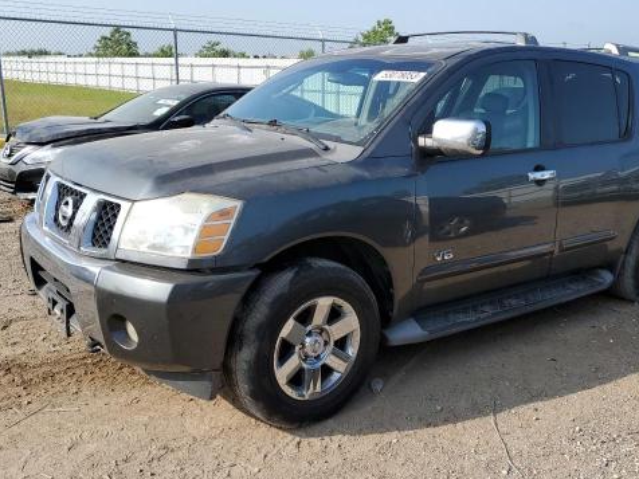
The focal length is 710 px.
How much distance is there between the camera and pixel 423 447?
10.8 feet

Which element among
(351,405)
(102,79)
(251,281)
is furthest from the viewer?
(102,79)

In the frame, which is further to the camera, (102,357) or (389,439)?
(102,357)

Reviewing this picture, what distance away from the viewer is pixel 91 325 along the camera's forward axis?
318cm

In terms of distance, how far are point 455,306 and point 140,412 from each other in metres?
1.81

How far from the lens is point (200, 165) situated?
3314 millimetres

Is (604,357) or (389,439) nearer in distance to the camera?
(389,439)

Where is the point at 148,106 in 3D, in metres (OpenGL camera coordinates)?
(-1.99, 1.55, -8.45)

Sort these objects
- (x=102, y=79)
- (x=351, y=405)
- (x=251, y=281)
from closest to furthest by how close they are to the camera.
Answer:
(x=251, y=281) → (x=351, y=405) → (x=102, y=79)

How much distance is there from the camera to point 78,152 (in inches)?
150

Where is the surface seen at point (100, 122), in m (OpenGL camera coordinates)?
(-2.50, 1.34, -8.31)

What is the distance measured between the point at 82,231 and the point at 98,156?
501mm

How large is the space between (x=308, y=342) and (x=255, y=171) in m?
0.84

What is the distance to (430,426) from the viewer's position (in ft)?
11.4

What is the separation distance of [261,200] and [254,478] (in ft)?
3.91

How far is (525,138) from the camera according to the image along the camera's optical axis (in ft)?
13.9

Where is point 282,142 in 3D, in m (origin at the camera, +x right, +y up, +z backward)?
(-0.19, 0.50, -3.72)

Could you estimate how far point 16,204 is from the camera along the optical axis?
8330mm

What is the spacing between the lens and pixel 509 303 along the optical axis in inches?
168

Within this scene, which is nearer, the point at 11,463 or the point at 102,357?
the point at 11,463

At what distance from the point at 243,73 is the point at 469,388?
26.1 metres

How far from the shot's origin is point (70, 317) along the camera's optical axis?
3.41 meters

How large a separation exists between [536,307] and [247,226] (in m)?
2.13
